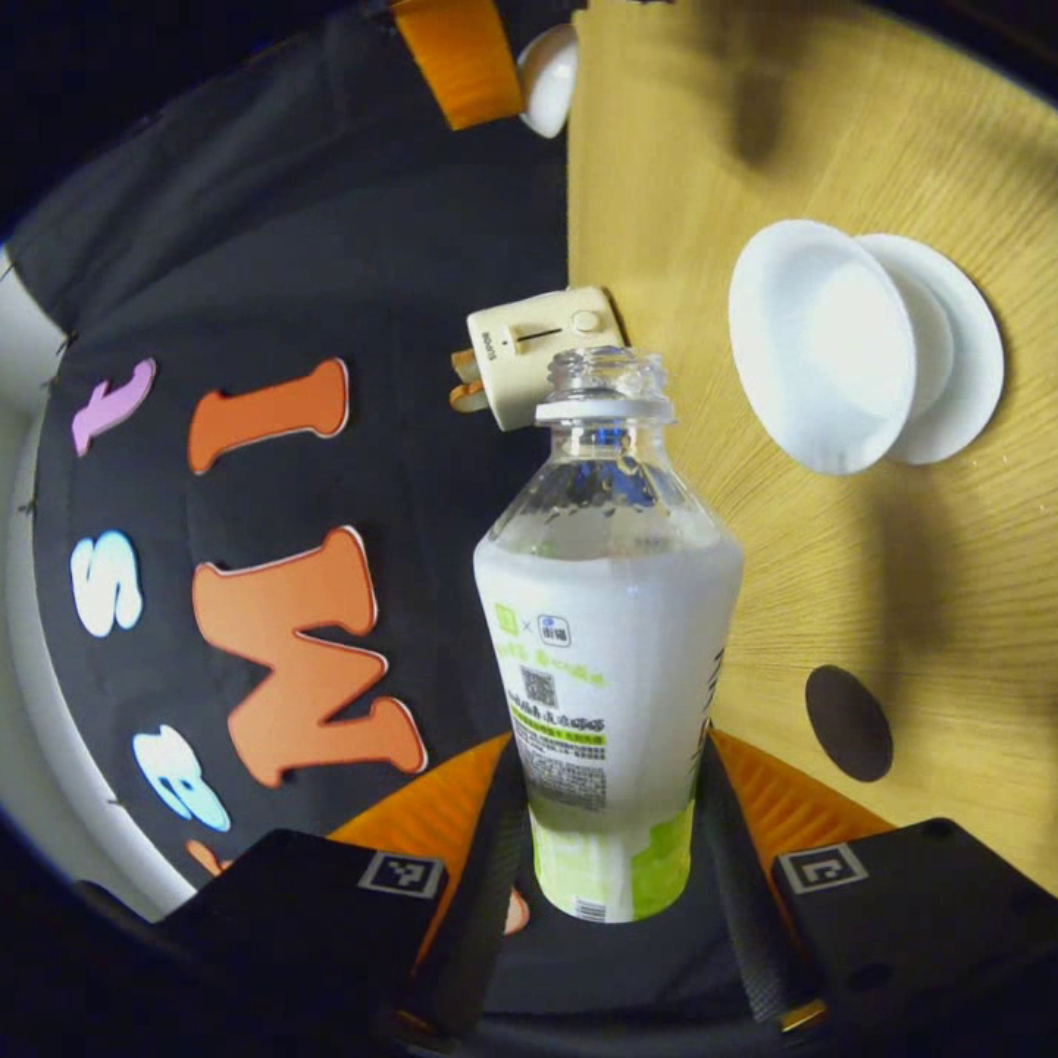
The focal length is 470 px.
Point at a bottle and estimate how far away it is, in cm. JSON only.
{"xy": [606, 560], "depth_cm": 8.7}
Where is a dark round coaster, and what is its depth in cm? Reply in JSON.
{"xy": [841, 703], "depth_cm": 24.1}
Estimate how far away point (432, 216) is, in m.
0.568
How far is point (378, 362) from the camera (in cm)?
59.4
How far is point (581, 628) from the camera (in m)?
0.088
